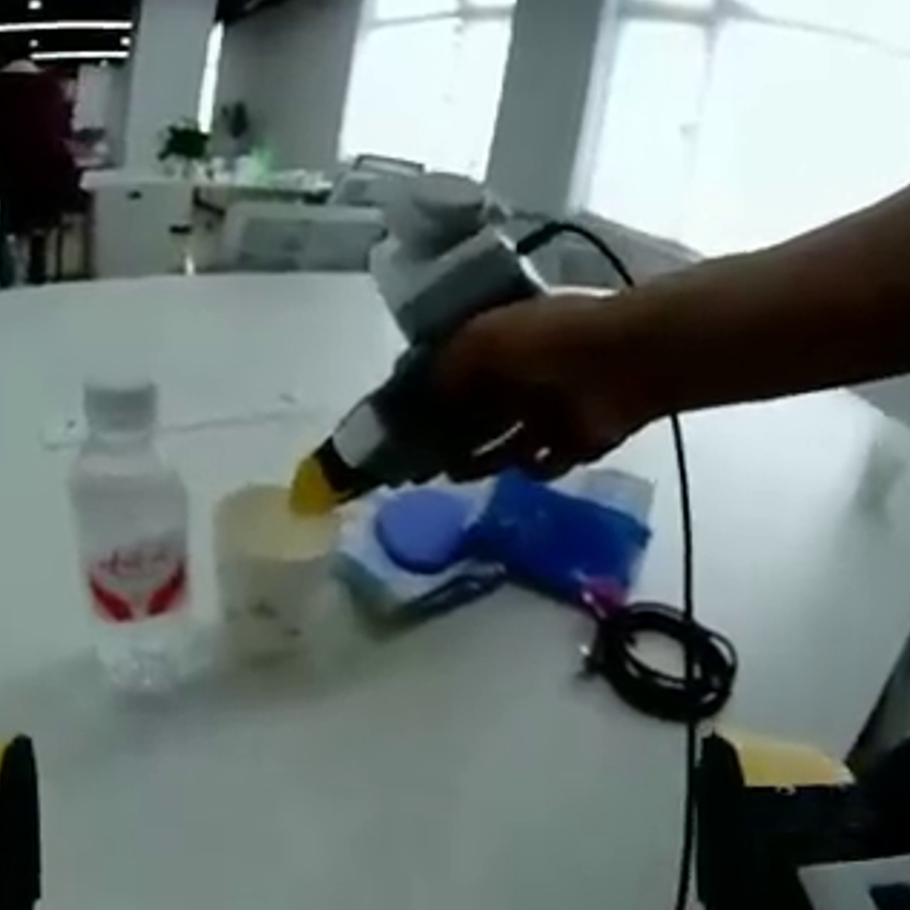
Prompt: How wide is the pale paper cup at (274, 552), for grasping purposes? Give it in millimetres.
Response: 60 millimetres, roughly.

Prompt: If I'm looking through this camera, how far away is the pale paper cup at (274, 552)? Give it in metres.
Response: The depth is 0.314 metres.

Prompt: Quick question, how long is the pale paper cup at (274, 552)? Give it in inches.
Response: It's about 4.0 inches long.

